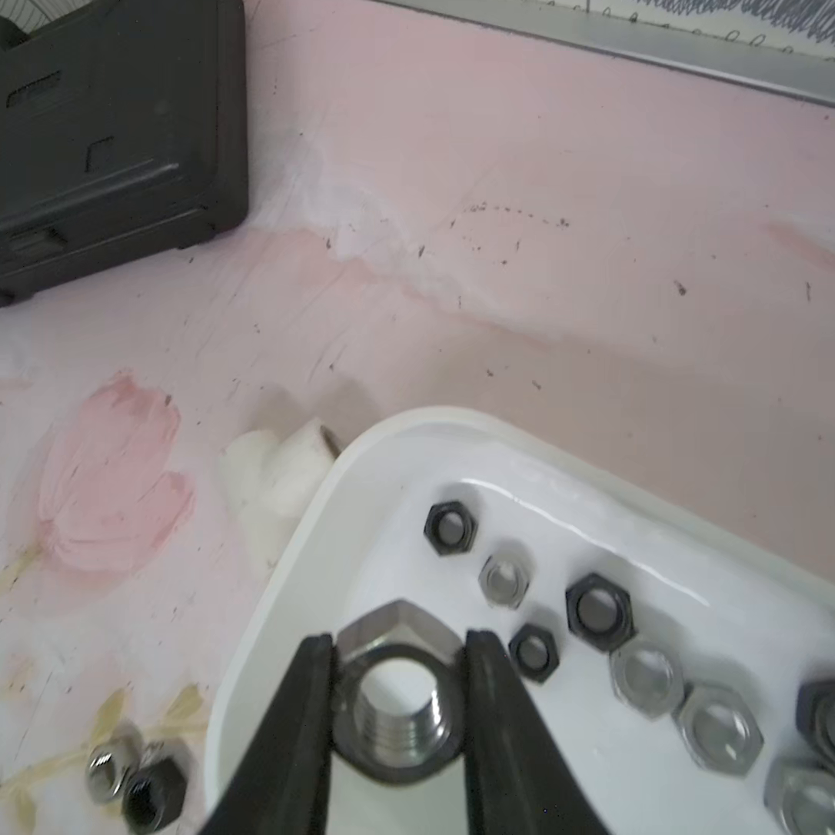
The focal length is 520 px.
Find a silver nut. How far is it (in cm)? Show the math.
Pixel: (715, 717)
Edges: (687, 745), (752, 714)
Span in the image = √((752 - 687)² + (745 - 714)²) = 72 px
True span ≈ 2.5 cm
Distance from the camera = focal length × true span / span in the image = 520 × 2.5 / 72 = 18.1 cm
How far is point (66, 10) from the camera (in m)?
0.43
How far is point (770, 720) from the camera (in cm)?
18.4
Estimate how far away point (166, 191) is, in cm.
29.4
